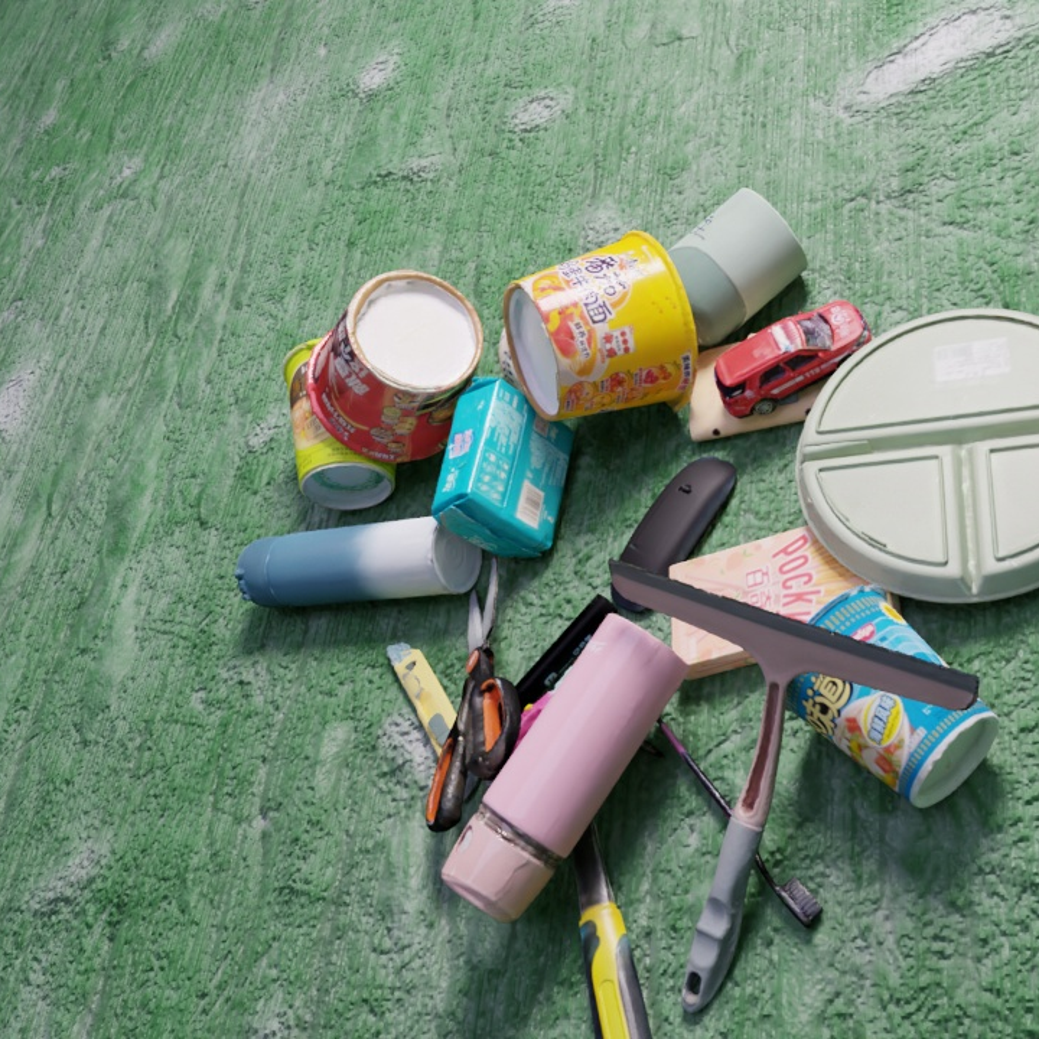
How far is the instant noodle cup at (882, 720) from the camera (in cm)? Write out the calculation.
Opposite edges: (809, 620), (960, 785)
Physical size parallel to the image plane ≈ 13.3 cm
Size in pixels = √((960 − 809)² + (785 − 620)²) = 224 px
Focal length ≈ 1320 px
Distance = focal length × physical size ÷ size in pixels = 1320 × 13.3 ÷ 224 = 78.4 cm
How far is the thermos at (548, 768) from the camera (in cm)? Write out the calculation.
Opposite edges: (651, 634), (474, 904)
Physical size parallel to the image plane ≈ 20.7 cm
Size in pixels = √((651 − 474)² + (904 − 634)²) = 323 px
Distance = focal length × physical size ÷ size in pixels = 1320 × 20.7 ÷ 323 = 84.6 cm
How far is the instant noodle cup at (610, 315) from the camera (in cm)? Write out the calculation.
Opposite edges: (499, 343), (699, 343)
Physical size parallel to the image plane ≈ 15.2 cm
Size in pixels = 699 − 499 = 200 px
Distance = focal length × physical size ÷ size in pixels = 1320 × 15.2 ÷ 200 = 100.3 cm
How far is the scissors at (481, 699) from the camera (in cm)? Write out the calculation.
Opposite edges: (495, 558), (439, 832)
Physical size parallel to the image plane ≈ 20.1 cm
Size in pixels = √((495 − 439)² + (832 − 558)²) = 280 px
Distance = focal length × physical size ÷ size in pixels = 1320 × 20.1 ÷ 280 = 94.8 cm
